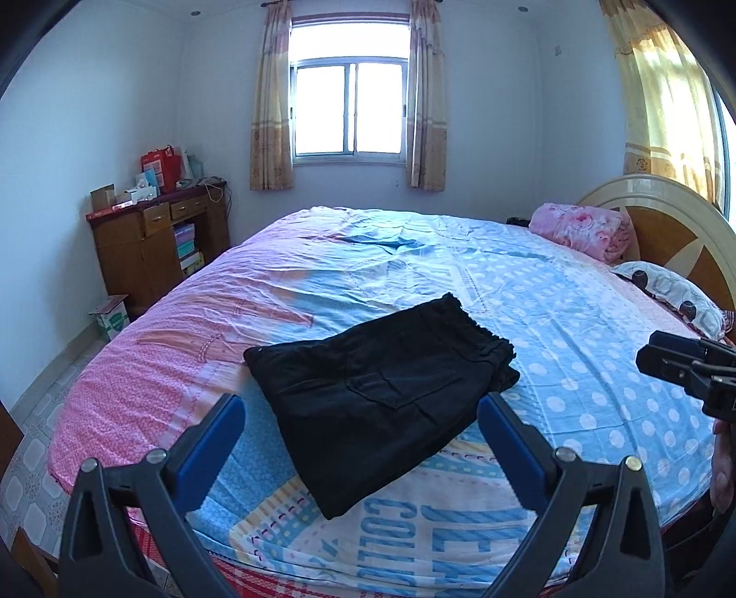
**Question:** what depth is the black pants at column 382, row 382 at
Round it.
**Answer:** 30cm.

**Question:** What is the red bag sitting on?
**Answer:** the wooden desk

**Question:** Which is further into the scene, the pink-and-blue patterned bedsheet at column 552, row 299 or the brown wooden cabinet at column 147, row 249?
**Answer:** The brown wooden cabinet.

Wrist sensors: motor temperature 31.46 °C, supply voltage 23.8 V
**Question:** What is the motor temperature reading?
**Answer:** 31.46 °C

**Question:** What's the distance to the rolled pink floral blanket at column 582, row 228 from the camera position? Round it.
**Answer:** 102cm.

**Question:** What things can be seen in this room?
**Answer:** There is a bed with a pink and blue sheet, a folded black garment, a pillow, a pink bundle of bedding, a wooden desk with items on it, curtains and windows.

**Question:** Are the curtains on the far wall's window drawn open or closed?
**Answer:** They are drawn open, one to each side of the window.

